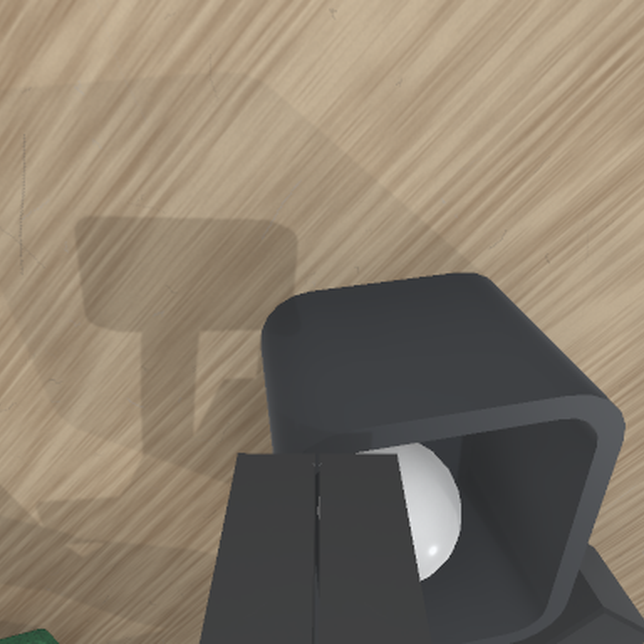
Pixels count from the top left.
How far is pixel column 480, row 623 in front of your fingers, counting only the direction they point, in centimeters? Close to 2.3 centimeters.
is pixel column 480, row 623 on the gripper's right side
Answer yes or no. yes
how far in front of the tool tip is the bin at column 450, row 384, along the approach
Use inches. Close to 0.8 inches.
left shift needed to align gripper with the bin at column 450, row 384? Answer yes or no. no
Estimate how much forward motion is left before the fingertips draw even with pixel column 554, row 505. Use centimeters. Something like 2.7 centimeters.
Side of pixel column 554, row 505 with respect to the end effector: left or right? Right, judging by the image.
